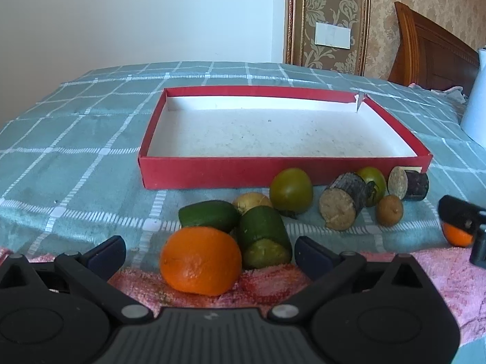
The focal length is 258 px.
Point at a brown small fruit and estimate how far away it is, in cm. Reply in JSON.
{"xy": [389, 210], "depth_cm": 17.1}
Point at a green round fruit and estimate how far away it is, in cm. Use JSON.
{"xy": [291, 190], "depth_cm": 18.4}
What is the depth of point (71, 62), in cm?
77.0
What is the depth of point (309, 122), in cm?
33.1
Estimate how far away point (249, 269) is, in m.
0.151
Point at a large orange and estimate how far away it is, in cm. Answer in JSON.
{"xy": [201, 265], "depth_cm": 11.7}
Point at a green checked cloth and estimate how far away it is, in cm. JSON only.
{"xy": [45, 171], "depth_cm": 25.0}
